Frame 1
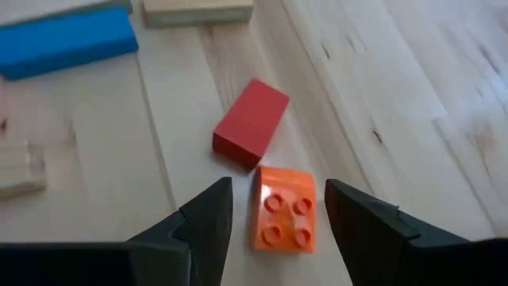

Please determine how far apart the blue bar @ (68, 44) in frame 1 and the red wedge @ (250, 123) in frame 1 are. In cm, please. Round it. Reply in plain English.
Around 12 centimeters.
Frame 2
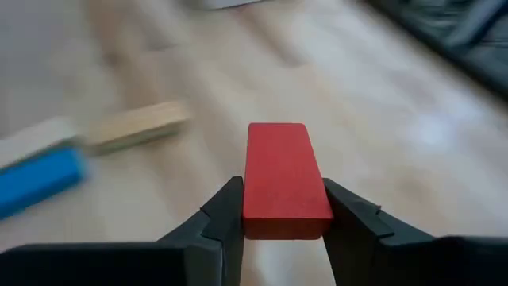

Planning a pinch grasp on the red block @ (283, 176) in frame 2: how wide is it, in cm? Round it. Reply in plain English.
Something like 3 centimeters.
